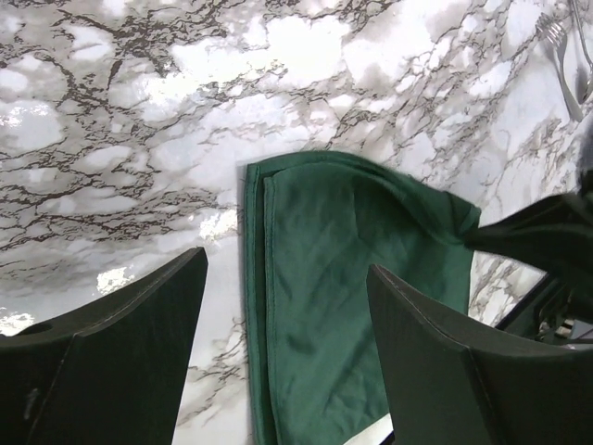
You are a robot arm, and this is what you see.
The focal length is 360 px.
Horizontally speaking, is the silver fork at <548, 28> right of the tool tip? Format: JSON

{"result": true}

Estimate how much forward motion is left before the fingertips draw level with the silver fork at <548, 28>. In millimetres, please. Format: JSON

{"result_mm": 331}

